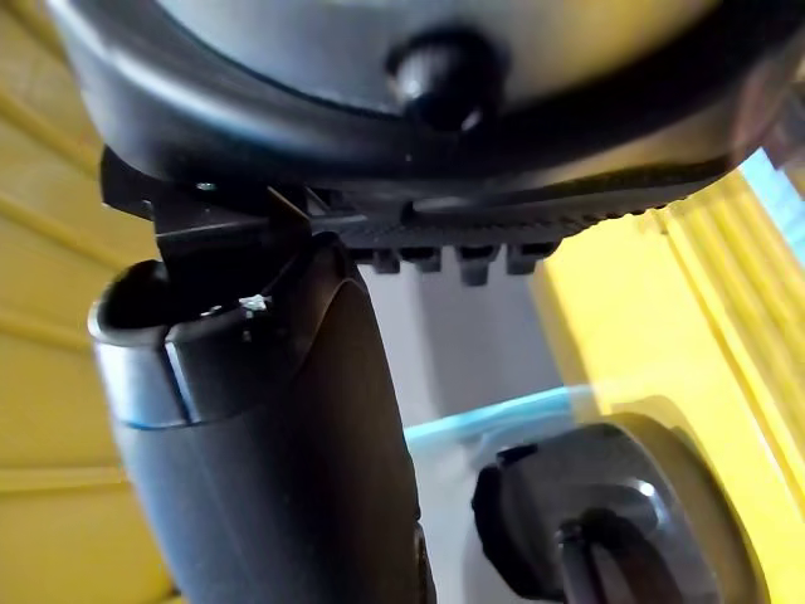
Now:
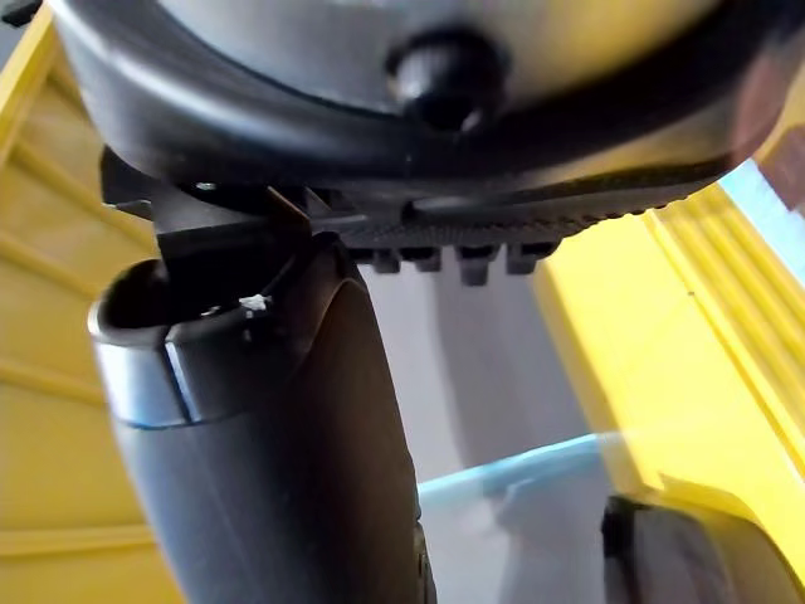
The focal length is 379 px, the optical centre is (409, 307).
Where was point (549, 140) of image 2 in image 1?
on the gripper
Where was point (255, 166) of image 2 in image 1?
on the gripper
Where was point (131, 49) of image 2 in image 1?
on the gripper
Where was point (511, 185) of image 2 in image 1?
on the gripper
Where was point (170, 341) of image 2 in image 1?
on the gripper
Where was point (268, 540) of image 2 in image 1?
on the gripper
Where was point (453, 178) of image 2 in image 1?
on the gripper
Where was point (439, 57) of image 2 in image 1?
on the gripper
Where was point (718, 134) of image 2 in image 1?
on the gripper
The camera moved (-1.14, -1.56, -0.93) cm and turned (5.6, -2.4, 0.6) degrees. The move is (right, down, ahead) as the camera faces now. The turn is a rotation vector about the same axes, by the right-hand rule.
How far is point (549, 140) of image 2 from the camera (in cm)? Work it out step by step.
Match in image 1: it moves with the camera, so can't triangulate
Depth by eye ~ 5.7 cm
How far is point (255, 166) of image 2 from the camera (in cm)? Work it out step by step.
Match in image 1: it moves with the camera, so can't triangulate
Depth by eye ~ 6.1 cm
